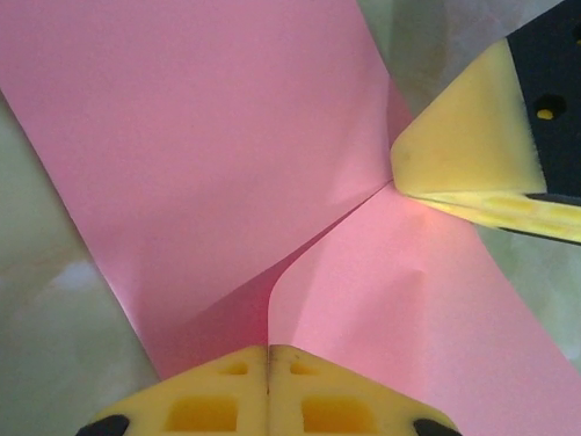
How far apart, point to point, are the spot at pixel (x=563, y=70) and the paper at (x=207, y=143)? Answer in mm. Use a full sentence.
Going straight from the spot at pixel (x=563, y=70) to the paper at (x=207, y=143) covers 78 millimetres.
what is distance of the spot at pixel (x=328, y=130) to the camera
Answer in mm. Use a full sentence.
The spot at pixel (x=328, y=130) appears at a camera distance of 122 millimetres.
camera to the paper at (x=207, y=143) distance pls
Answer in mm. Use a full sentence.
The distance from the camera to the paper at (x=207, y=143) comes out to 103 millimetres.
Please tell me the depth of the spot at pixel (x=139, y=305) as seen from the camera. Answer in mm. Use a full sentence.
The spot at pixel (x=139, y=305) has a depth from the camera of 90 millimetres.
